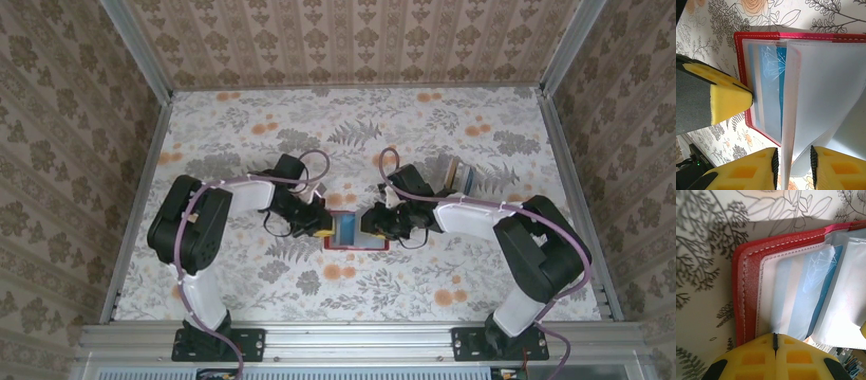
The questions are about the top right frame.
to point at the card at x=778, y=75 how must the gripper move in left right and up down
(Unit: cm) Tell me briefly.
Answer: Shift it 1.2 cm left and 3.3 cm up.
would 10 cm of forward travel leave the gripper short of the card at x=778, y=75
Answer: Nope
